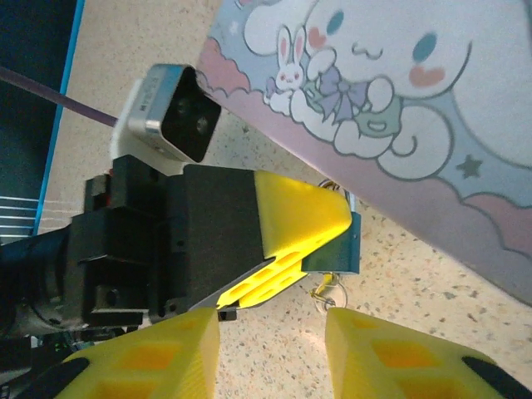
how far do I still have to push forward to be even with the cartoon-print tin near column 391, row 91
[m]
0.033

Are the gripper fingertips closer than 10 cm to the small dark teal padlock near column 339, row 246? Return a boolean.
true

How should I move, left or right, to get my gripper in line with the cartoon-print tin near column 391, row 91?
right

